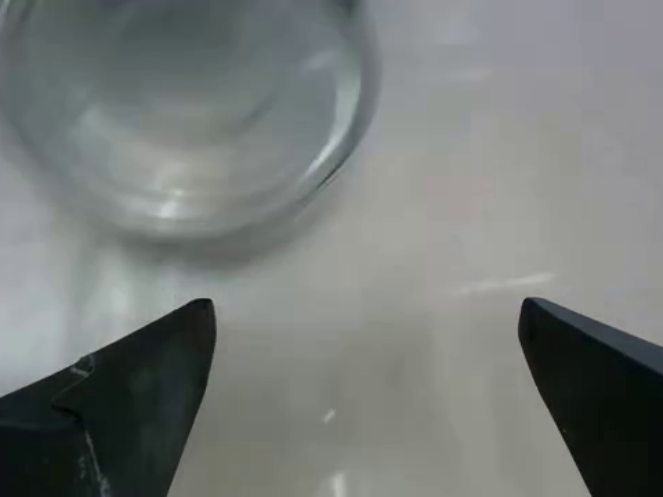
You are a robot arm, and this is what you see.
point <636, 345> depth from viewpoint	3 inches
point <423, 356> z-depth	5 inches
point <423, 356> / point <6, 171> distance	5 inches
range to point <384, 385>	5 inches
